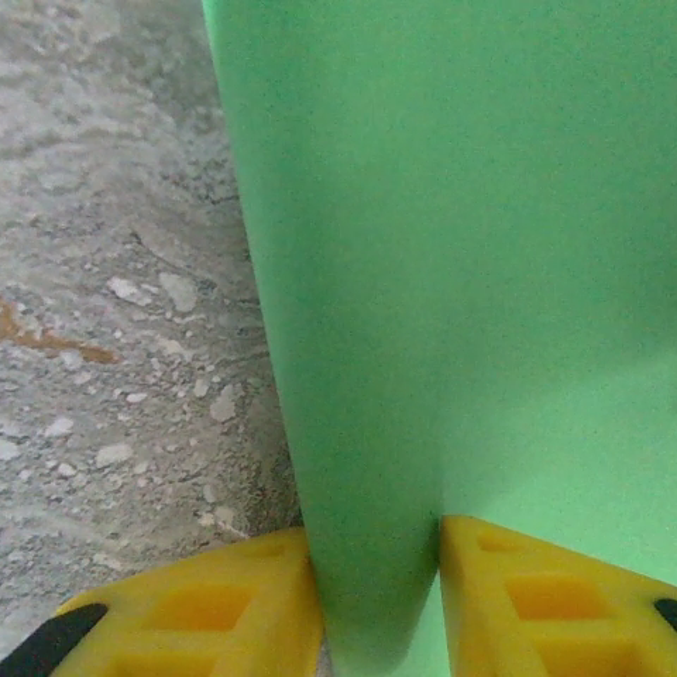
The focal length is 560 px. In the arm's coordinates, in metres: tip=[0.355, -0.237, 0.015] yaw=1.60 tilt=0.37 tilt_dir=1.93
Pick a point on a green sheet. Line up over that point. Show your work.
Green sheet: pixel (499, 193)
Going straight down, the gripper lands at: (375, 547)
Error right in the image ≈ 0.017 m
Error up in the image ≈ 0.058 m
Image right, in the arm's axes = (cos(yaw), sin(yaw)) = (cos(1.60), sin(1.60)) = (-0.029, 1.000)
Image up, in the arm's axes = (-sin(yaw), cos(yaw)) = (-1.000, -0.029)
Move = error right × image right + error up × image up = 0.017 × (-0.029, 1.000) + 0.058 × (-1.000, -0.029) = (-0.058, 0.015) m
New position = tip + move = (0.355, -0.237) + (-0.058, 0.015) = (0.297, -0.222) m
Length of the move = √((-0.058)² + 0.015²) = 0.060 m
Lined up before moving (within 0.02 m)? 0.060 ≥ 0.02, so no
